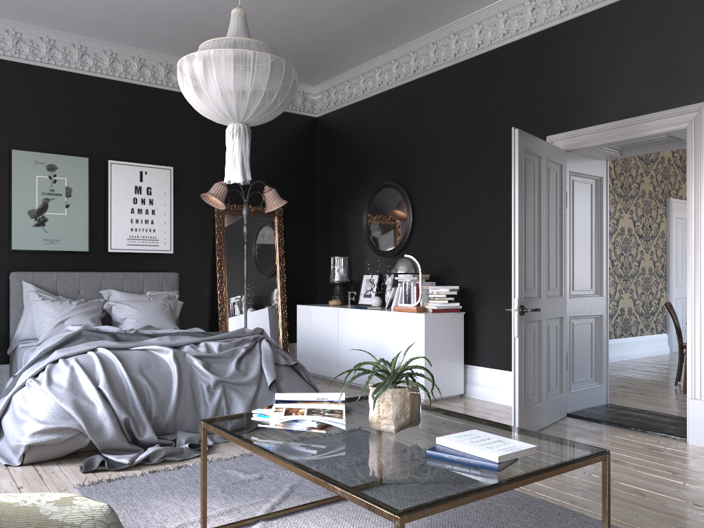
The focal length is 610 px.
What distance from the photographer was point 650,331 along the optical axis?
9649 millimetres

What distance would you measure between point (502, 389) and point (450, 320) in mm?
844

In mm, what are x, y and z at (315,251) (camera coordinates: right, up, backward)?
(-524, 355, -8680)

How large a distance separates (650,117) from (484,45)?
2.02 metres

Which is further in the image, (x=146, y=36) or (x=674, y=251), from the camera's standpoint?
(x=674, y=251)

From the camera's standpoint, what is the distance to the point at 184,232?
7.55m

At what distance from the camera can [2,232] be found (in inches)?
251

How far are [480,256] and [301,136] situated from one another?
354 cm

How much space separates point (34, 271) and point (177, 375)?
2.95 meters

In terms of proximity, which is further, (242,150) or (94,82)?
(94,82)

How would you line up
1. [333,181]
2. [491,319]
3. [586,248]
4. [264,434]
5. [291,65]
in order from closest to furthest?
[264,434] < [291,65] < [586,248] < [491,319] < [333,181]

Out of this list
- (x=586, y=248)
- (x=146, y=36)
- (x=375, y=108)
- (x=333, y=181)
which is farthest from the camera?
(x=333, y=181)

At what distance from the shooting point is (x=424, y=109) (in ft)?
22.7

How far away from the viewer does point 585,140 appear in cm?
526

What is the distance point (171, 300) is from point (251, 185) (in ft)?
5.47

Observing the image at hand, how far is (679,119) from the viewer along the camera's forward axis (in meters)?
4.63

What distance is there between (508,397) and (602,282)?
1.42m

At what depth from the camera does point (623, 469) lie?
155 inches

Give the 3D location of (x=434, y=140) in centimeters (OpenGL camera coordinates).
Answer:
(92, 151, -677)

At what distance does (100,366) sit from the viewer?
439 centimetres

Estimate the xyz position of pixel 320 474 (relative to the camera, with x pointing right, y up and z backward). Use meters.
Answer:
(-0.11, -0.68, -2.09)

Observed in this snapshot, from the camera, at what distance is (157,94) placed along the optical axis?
24.1 ft

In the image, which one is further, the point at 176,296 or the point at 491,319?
the point at 176,296
